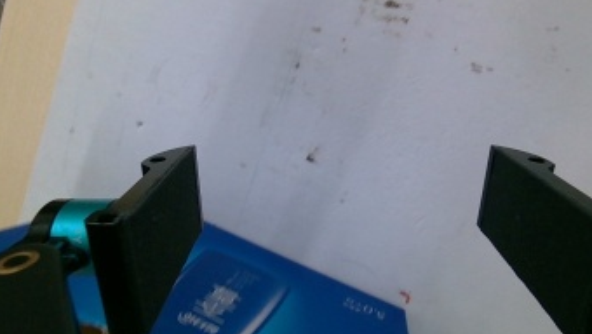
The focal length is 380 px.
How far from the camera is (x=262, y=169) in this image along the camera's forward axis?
0.321m

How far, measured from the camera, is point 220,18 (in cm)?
31.5

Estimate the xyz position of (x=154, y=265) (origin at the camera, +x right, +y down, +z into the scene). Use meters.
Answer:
(-0.029, 0.020, 0.079)

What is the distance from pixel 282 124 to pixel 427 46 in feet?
0.424

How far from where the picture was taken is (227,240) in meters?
0.312

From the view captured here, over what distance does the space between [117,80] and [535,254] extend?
347mm

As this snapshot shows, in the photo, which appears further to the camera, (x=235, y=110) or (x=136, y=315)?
(x=235, y=110)

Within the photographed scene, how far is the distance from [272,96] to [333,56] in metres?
0.059

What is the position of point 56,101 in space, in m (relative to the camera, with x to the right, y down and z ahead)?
(-0.222, -0.061, 0.355)

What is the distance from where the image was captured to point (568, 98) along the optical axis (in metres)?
0.271

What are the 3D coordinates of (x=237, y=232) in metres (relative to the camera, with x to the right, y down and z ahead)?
(-0.050, 0.056, 0.331)

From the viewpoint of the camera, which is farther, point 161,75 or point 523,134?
point 161,75

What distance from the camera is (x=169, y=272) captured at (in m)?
0.086

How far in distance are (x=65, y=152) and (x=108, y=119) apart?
0.056m

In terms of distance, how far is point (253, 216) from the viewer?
326 millimetres

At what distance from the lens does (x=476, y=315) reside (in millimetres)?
300

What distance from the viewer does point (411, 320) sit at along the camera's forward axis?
0.309 metres

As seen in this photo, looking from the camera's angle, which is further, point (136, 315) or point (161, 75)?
point (161, 75)

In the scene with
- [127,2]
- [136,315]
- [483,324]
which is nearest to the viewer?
[136,315]

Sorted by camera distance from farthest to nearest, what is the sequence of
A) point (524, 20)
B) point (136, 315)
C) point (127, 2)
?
point (127, 2) → point (524, 20) → point (136, 315)

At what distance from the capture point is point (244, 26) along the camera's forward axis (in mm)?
312

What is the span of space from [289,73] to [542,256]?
254mm

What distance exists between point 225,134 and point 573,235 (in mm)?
280
